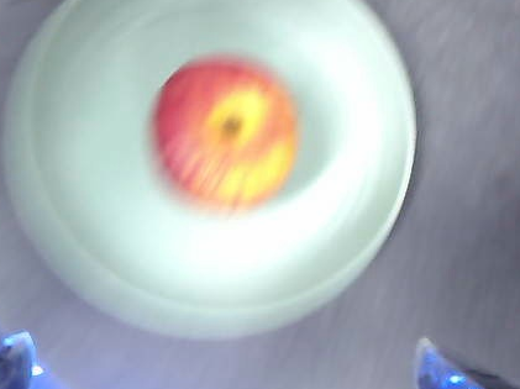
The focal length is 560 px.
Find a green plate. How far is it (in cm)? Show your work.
Position in the image: (173, 267)
Edges: (5, 145), (413, 145)
Span in the image = 413 - 5 = 408 px
Real span ≈ 22.0 cm
Distance = focal length × real span / span in the image = 560 × 22.0 / 408 = 30.2 cm
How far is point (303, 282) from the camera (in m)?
0.290
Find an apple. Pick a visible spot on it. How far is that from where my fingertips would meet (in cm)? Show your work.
Where the fingertips would meet: at (228, 355), depth ≈ 13.4 cm
Apple: at (225, 125), depth ≈ 24.1 cm
Forward = object depth - fingertip depth = 24.1 - 13.4 = 10.7 cm
Right of the fingertips ≈ -0.1 cm
Down from the fingertips ≈ -7.9 cm
Total distance = √(forward² + right² + down²) = √(10.7² + (-0.1)² + (-7.9)²) = 13.3 cm
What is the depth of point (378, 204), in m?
0.289
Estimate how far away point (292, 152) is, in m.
0.247
